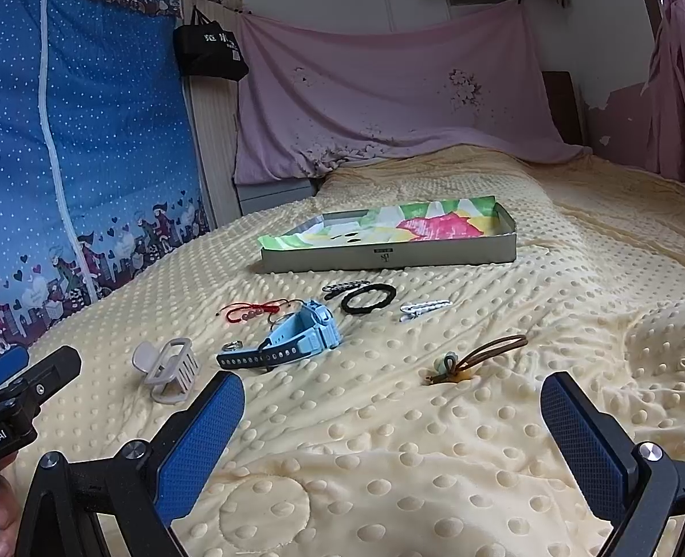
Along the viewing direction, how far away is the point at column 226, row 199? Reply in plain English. In camera coordinates, the point at column 226, row 199 has a depth of 171.8 cm.
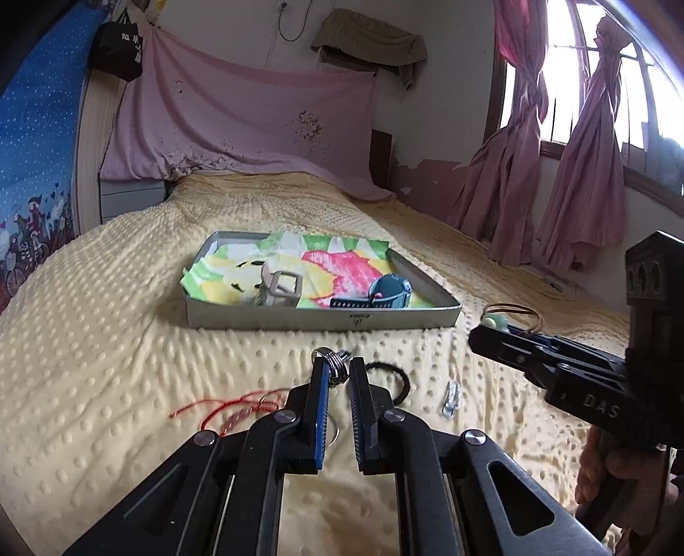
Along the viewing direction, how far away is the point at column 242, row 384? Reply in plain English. In camera coordinates, the point at column 242, row 384 has a depth of 19.9 cm.
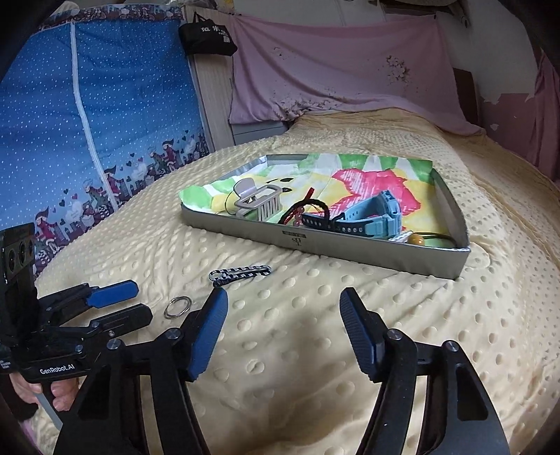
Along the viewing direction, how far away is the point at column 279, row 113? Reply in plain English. In camera coordinates, the point at column 279, row 113 has a depth of 125.2 cm.
